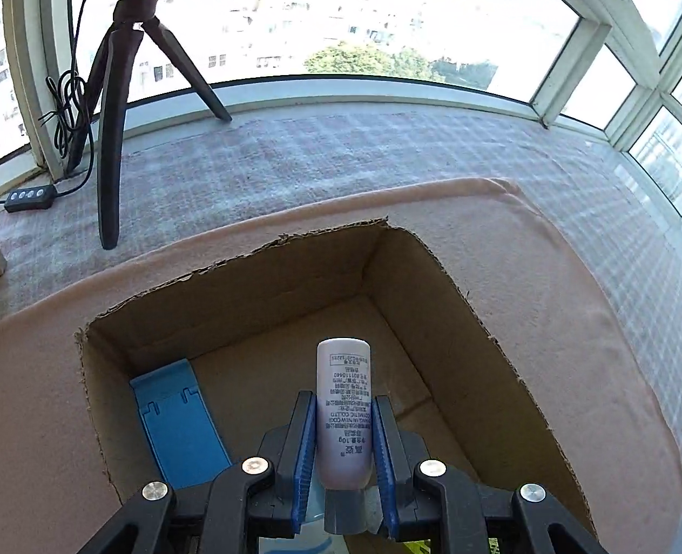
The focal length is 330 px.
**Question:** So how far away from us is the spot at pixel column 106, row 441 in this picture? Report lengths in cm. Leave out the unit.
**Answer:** 8.8

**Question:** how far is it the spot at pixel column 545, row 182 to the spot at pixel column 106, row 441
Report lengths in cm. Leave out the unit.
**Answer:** 56.5

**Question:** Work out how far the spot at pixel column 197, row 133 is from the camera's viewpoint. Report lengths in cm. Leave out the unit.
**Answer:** 30.4

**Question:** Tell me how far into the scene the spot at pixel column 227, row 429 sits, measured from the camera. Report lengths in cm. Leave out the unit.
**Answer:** 15.2

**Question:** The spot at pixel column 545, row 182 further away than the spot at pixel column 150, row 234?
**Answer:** yes

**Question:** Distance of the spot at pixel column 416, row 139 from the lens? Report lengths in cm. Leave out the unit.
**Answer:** 38.4

